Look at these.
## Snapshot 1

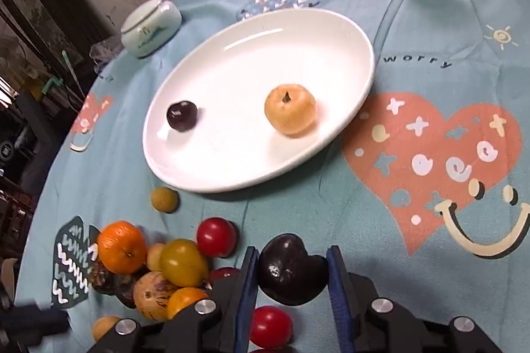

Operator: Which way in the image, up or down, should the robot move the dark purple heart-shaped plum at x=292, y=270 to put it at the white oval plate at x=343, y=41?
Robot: up
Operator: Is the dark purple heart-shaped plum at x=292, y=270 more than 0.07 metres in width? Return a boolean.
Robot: False
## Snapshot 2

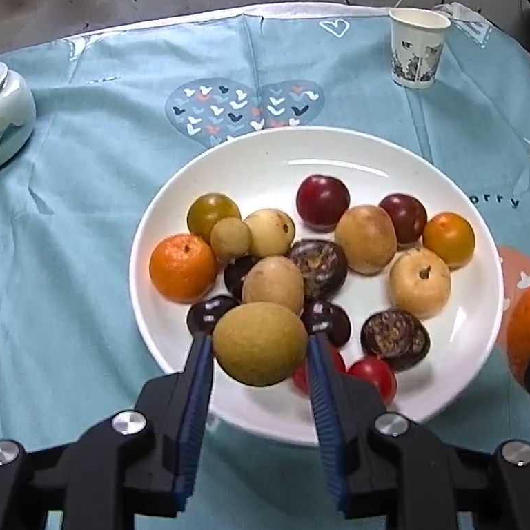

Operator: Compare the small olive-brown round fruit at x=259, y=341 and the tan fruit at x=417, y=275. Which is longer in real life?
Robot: tan fruit
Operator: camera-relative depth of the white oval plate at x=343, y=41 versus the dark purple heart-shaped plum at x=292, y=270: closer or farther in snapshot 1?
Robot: farther
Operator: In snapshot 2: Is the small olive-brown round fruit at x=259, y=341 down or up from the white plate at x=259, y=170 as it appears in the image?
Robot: down
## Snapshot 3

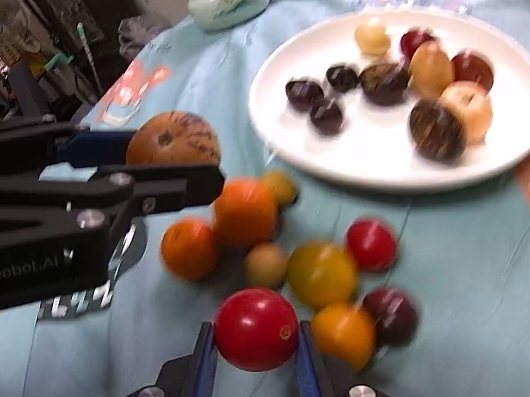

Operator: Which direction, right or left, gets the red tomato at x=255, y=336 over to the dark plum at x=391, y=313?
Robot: right
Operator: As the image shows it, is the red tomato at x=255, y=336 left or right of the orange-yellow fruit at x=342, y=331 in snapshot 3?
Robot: left
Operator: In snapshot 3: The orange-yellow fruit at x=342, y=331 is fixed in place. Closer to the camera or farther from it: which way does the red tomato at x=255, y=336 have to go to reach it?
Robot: farther
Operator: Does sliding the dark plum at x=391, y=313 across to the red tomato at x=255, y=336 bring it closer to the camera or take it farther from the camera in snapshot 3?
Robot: closer
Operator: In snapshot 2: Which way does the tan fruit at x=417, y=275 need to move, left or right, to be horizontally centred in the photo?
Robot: left
